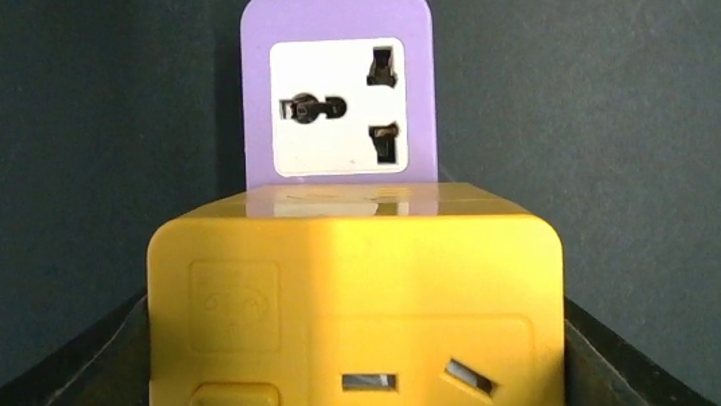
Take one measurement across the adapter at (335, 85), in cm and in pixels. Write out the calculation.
Physical size ≈ 4.8 cm
Opposite edges: (244, 89), (433, 81)
Apparent size = √((433 − 244)² + (89 − 81)²) = 189 px
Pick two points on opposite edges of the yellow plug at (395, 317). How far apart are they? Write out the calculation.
Physical size ≈ 6.0 cm
Opposite edges: (151, 317), (563, 317)
Apparent size = 563 − 151 = 412 px
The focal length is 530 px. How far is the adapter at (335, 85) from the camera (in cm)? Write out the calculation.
Distance from the camera = focal length × physical size / apparent size = 530 × 4.8 / 189 = 13.5 cm
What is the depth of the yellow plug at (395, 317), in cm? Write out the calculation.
Distance from the camera = focal length × physical size / apparent size = 530 × 6.0 / 412 = 7.7 cm
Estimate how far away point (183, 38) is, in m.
0.165
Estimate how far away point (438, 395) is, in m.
0.075
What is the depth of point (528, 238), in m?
0.075
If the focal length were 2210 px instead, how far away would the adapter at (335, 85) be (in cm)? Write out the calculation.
Distance from the camera = focal length × physical size / apparent size = 2210 × 4.8 / 189 = 56.1 cm
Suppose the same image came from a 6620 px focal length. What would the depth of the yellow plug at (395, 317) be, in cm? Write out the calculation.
Distance from the camera = focal length × physical size / apparent size = 6620 × 6.0 / 412 = 96.4 cm
